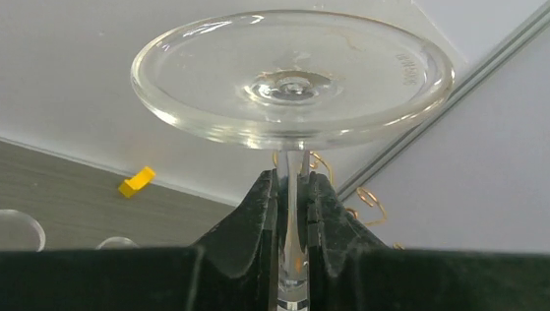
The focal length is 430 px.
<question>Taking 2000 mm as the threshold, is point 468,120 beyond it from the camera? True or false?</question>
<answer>False.</answer>
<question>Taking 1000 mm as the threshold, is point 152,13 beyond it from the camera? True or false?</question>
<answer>False.</answer>
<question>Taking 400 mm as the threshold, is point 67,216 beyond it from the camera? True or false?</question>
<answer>True.</answer>
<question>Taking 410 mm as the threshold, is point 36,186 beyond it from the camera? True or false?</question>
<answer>True.</answer>
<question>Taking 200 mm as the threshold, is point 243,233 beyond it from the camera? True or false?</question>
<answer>False.</answer>
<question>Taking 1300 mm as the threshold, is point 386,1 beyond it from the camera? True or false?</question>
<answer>False.</answer>
